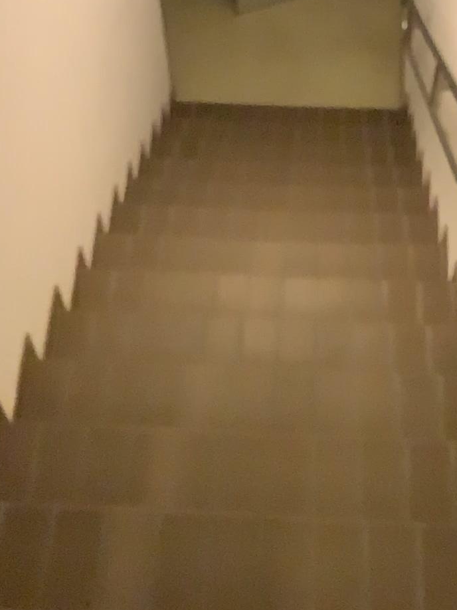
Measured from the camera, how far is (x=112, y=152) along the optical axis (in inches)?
160

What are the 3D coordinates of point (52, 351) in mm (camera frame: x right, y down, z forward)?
(-480, 131, 2949)

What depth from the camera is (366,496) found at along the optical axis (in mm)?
2326

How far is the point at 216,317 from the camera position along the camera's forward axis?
3177mm

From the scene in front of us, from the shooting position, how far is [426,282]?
3.42 metres

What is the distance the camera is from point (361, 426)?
2589 millimetres

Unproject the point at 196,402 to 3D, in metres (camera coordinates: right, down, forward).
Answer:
(-0.08, 0.25, 2.71)

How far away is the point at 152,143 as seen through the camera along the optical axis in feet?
15.9

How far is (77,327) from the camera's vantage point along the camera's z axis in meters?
3.11

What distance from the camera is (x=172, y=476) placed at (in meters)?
2.41

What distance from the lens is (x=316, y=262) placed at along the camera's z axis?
3.57m
